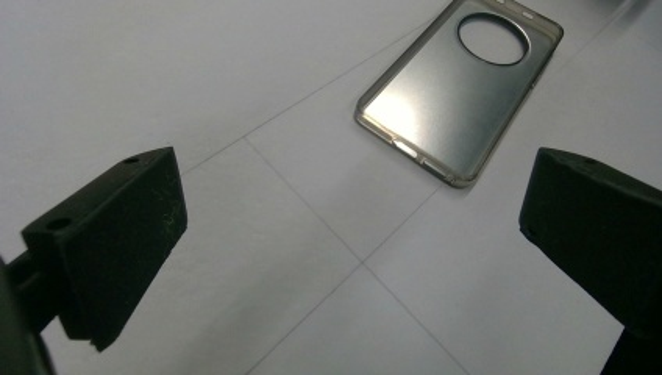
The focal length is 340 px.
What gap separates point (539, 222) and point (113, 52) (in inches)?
9.30

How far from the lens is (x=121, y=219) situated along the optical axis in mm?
66

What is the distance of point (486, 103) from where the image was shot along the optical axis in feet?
0.722

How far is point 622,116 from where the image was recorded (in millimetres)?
230

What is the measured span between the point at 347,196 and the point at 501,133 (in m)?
0.110

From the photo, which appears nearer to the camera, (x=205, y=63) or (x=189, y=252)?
(x=189, y=252)

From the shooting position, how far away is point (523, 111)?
0.725 ft

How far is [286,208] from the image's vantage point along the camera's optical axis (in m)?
0.171

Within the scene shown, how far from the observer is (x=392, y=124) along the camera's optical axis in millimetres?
203

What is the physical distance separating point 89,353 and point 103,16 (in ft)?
0.655

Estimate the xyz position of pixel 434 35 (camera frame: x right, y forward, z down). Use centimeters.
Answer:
(7.5, 24.6, -11.1)

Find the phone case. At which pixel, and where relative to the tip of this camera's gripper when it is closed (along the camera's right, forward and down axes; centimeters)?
(458, 88), offset (7.9, 11.6, -6.1)

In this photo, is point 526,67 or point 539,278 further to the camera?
point 526,67

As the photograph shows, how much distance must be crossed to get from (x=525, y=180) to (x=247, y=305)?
168 millimetres

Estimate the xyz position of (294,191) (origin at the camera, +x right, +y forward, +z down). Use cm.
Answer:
(-1.9, 17.6, 0.2)

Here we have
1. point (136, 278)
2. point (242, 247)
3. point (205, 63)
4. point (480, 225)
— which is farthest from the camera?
point (205, 63)

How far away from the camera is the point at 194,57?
209 mm

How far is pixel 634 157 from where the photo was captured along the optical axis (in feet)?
0.706
